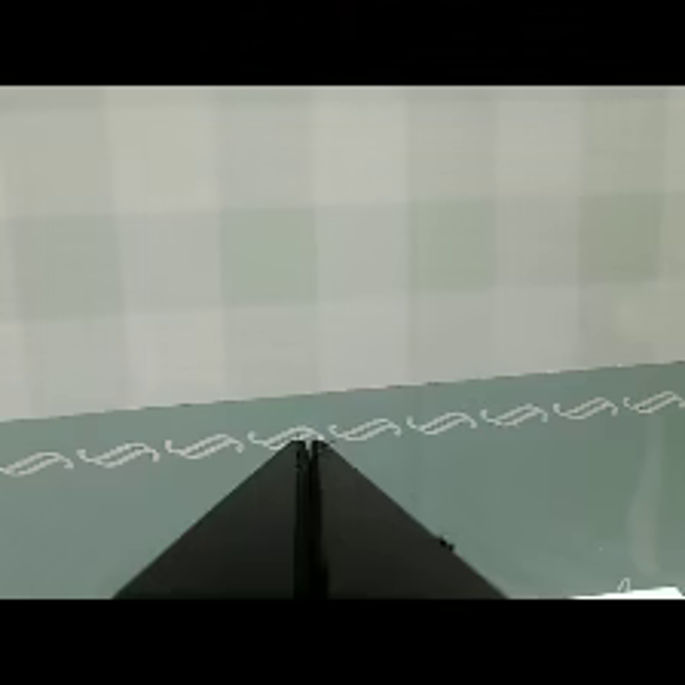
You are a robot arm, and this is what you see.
The z-distance from the camera to pixel [521, 129] is 31.1 cm.
From the viewpoint of this photo, pixel [567, 148] is 31.6 cm away.
By my estimate, pixel [227, 322] is 30.2 cm from the camera.
The camera sees pixel [163, 154] at a depth of 28.6 cm.
Pixel [472, 136] appears at a camera distance of 30.8 cm.
A straight line from pixel [521, 129] to pixel [567, 148] would be 2.3 cm long.
The camera sees pixel [649, 123] at a depth of 32.1 cm.
The distance from the camera to pixel [536, 203] is 31.8 cm.
